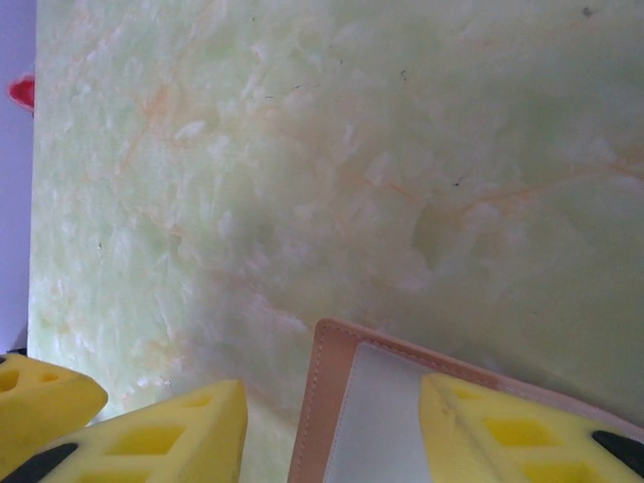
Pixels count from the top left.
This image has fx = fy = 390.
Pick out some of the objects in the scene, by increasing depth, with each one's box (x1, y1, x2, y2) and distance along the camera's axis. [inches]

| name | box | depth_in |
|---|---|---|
| brown leather tray | [288, 319, 644, 483] | 6.1 |
| red object | [7, 73, 35, 114] | 17.6 |

